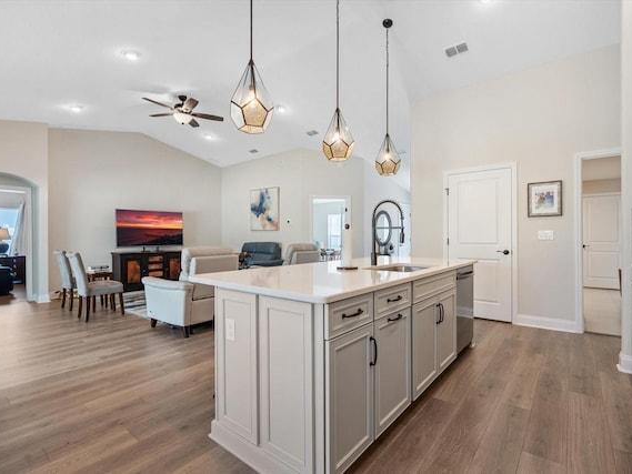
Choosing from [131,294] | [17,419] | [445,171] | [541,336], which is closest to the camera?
[17,419]

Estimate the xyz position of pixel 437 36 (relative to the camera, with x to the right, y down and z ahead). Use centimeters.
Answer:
(141, -234, 384)

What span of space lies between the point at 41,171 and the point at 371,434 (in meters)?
7.14

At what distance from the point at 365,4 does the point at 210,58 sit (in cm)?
219

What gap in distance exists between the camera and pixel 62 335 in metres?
4.03

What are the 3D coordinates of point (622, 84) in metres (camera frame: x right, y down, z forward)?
(2.58, -1.28, 2.72)

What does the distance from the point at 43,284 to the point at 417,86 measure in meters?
7.18

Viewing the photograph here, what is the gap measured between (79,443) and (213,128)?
21.4ft

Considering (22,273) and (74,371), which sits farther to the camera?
(22,273)

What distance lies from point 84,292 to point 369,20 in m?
5.14

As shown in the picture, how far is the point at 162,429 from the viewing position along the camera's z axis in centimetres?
207

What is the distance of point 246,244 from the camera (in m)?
8.80

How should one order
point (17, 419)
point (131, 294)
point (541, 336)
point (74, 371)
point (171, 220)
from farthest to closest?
1. point (171, 220)
2. point (131, 294)
3. point (541, 336)
4. point (74, 371)
5. point (17, 419)

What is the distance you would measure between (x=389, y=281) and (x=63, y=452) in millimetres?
2006

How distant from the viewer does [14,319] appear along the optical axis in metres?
4.93

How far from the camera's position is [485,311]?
4442 millimetres

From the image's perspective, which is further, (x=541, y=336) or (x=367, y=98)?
(x=367, y=98)

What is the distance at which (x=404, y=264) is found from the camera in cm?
289

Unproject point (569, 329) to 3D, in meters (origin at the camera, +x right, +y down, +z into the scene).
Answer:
(3.01, 1.10, 3.86)

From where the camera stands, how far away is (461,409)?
2.21 meters

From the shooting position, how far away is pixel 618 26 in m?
3.32

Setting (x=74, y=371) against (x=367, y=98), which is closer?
(x=74, y=371)

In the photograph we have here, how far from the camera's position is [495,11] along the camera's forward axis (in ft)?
11.1
